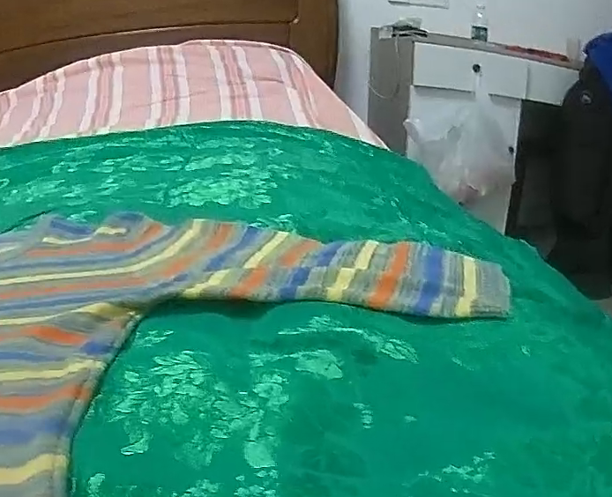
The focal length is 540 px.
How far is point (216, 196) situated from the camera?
0.583 metres

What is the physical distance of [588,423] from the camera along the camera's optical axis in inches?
8.63

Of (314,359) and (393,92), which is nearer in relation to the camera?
(314,359)

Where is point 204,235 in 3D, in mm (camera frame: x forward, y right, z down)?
(469, -87, -12)

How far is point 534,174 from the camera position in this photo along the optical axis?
1753 millimetres

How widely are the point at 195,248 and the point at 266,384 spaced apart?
0.205 m

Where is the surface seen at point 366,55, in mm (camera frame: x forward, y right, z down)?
(1981, 225, -739)

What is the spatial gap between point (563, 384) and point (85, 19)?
1907mm

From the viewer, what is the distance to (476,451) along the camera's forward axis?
0.700 feet

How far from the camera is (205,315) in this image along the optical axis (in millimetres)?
346

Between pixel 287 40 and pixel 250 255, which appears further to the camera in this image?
pixel 287 40

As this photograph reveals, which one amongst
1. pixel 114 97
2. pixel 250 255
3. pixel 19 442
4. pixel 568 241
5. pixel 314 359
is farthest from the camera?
pixel 568 241

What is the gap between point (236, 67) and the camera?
156.9 centimetres

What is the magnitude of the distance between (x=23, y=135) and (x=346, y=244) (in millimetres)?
1240

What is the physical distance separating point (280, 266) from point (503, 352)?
172mm

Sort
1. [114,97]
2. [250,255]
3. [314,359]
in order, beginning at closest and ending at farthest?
[314,359]
[250,255]
[114,97]

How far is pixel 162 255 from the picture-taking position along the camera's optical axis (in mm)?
439

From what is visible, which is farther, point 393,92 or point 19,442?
point 393,92

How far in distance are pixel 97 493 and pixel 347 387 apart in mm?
132

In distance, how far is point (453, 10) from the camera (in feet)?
6.438

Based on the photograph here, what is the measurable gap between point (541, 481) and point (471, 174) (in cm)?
157.5

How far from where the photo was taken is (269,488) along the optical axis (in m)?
0.201

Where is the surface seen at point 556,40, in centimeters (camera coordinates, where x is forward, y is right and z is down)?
(204.9, 103.7, -93.8)
